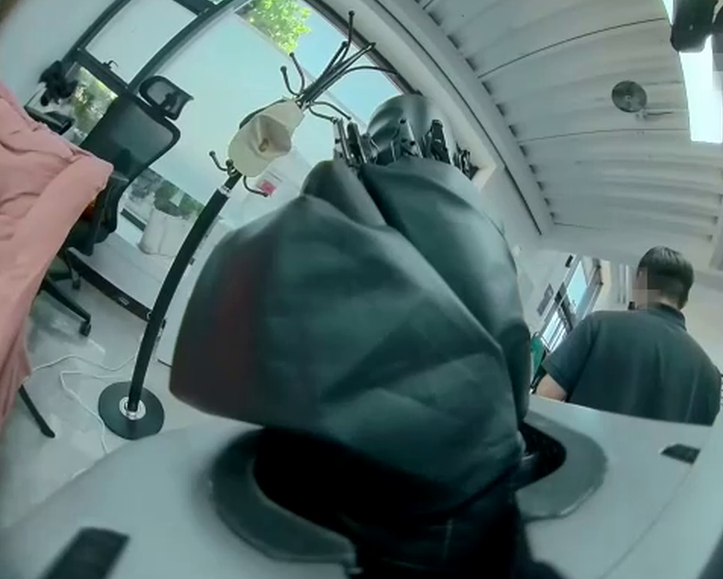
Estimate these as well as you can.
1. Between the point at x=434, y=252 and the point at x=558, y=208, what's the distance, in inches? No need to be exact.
115
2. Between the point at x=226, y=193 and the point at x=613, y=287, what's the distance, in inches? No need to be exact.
298
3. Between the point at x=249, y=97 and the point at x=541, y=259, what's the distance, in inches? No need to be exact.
137
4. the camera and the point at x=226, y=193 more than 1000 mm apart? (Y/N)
N
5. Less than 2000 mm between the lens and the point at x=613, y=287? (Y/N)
N
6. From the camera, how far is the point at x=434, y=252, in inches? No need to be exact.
3
